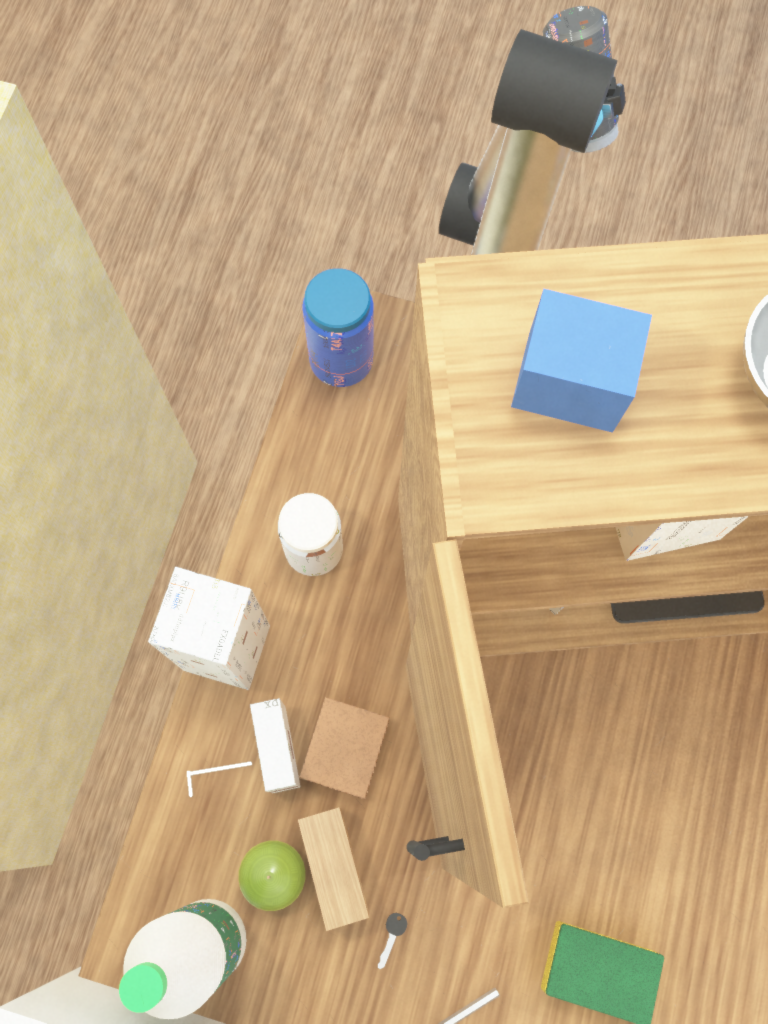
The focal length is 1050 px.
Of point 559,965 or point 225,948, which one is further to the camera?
point 559,965

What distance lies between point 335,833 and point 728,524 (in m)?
0.46

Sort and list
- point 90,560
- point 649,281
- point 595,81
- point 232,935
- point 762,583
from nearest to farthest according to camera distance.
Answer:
point 649,281 < point 595,81 < point 762,583 < point 232,935 < point 90,560

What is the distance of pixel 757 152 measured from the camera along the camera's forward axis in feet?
7.73

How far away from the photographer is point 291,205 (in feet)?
7.55

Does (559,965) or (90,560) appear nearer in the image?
(559,965)

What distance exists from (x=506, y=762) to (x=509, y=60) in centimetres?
65.2

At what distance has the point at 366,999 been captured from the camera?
0.99m

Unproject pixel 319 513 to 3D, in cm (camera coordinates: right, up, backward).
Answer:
(-6.3, -0.1, -101.8)

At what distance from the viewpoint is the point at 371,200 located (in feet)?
7.57

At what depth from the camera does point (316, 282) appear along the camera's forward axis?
41.15 inches

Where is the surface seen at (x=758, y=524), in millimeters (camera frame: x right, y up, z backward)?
(310, -10, -866)

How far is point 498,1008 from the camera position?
99.3cm

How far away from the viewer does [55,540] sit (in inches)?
58.33

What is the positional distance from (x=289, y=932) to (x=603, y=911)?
306mm

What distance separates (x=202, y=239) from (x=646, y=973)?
1.77 metres

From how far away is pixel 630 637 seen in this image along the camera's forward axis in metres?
1.09
